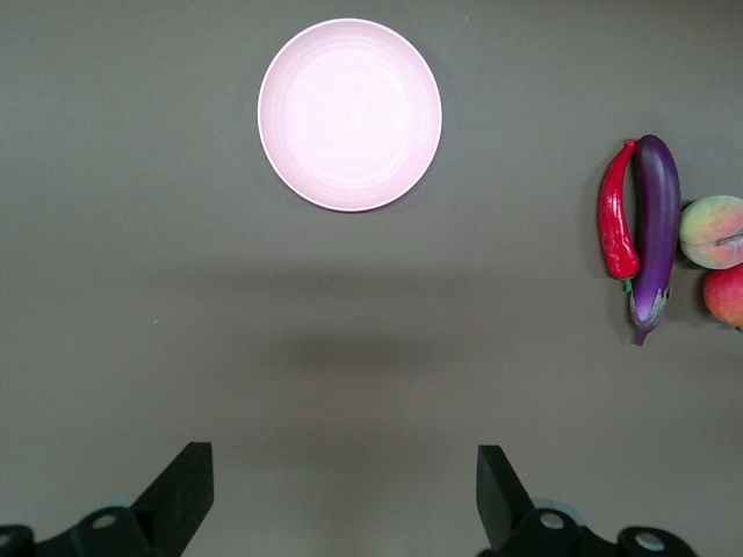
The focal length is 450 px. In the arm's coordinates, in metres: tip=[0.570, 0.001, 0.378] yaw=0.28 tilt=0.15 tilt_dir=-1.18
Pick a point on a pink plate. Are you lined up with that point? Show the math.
Pink plate: at (350, 103)
Where the gripper would land: (360, 261)
Offset right in the picture ~ -0.007 m
Offset up in the picture ~ 0.176 m
Picture right, in the arm's axes = (cos(yaw), sin(yaw)) = (cos(0.28), sin(0.28)) = (0.961, 0.276)
Picture up, in the arm's axes = (-sin(yaw), cos(yaw)) = (-0.276, 0.961)
Move = offset right * picture right + offset up * picture up = -0.007 * (0.961, 0.276) + 0.176 * (-0.276, 0.961) = (-0.055, 0.167) m
Goal = tip + move = (0.570, 0.001) + (-0.055, 0.167) = (0.515, 0.168) m
Length of the move = sqrt((-0.055)**2 + 0.167**2) = 0.176 m
Lined up (within 0.02 m)? 0.176 >= 0.02, so no
